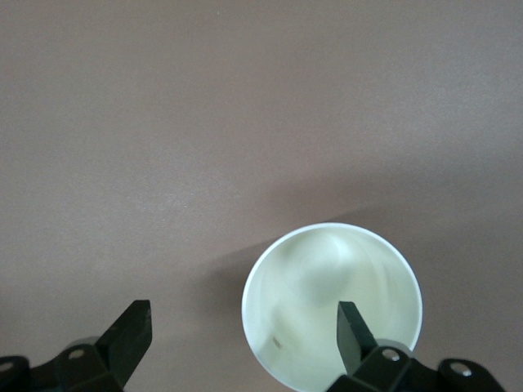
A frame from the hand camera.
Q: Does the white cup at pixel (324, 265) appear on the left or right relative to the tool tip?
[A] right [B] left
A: A
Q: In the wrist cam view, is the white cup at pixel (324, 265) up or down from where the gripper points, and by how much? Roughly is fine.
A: up 14 millimeters
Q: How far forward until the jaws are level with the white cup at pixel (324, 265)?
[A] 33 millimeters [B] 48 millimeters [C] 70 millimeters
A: B
